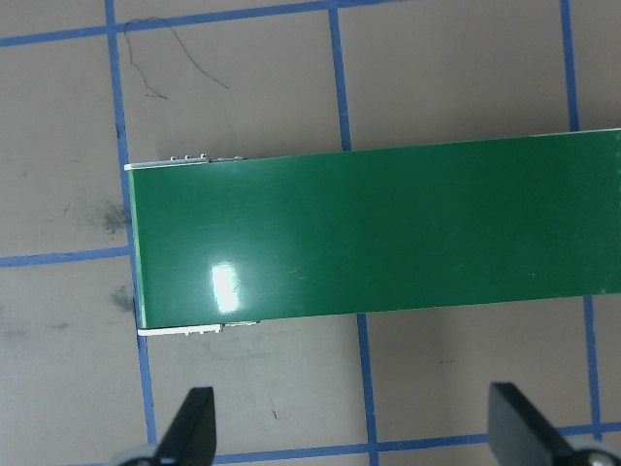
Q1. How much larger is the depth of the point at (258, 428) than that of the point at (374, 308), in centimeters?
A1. 7.6 centimetres

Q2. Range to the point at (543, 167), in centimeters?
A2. 41.2 centimetres

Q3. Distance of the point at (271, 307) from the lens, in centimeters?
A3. 41.7 centimetres

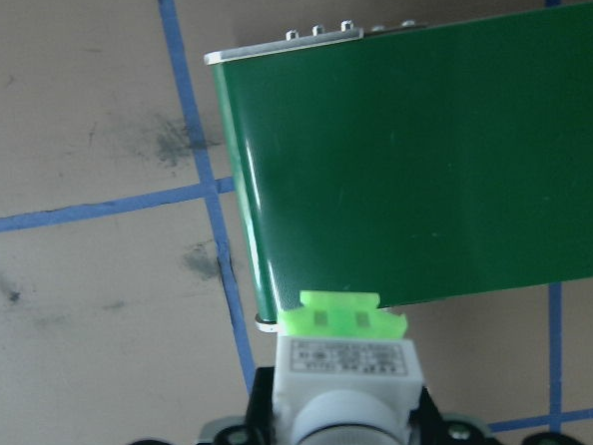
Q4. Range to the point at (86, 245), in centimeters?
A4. 34.1 centimetres

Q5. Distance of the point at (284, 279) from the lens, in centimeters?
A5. 27.1 centimetres

